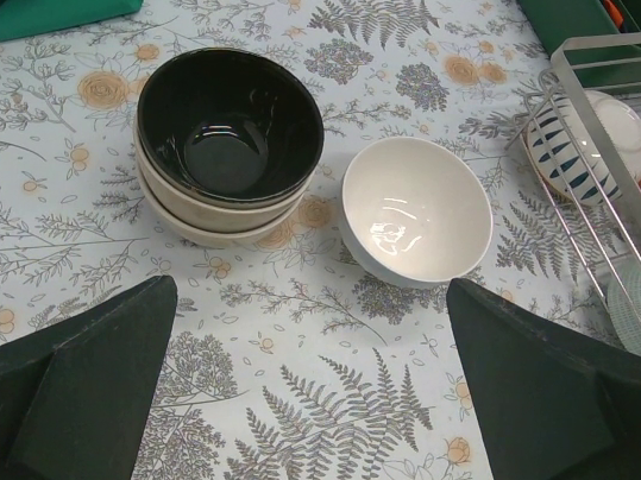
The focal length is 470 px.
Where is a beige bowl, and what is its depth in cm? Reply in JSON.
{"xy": [207, 216], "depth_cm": 27.3}
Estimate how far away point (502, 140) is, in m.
0.473
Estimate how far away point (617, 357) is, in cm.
8.4
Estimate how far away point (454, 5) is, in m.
0.542
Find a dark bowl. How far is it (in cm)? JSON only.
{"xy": [231, 130], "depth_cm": 32.5}
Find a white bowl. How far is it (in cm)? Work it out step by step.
Location: (415, 219)
Edges: (343, 212), (490, 212)
Size in pixels = 490 - 343 = 147 px
Physical size ≈ 11.1 cm
Depth = focal length · physical size / size in pixels = 470 · 11.1 / 147 = 35.5 cm
